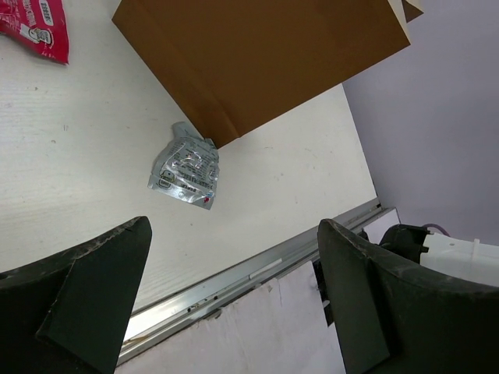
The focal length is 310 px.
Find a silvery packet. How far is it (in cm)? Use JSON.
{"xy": [184, 174], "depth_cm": 38.8}
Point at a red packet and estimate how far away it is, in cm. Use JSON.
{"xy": [35, 22], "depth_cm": 30.0}
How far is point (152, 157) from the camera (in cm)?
37.2
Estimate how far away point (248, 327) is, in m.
0.409
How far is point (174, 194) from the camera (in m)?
0.380
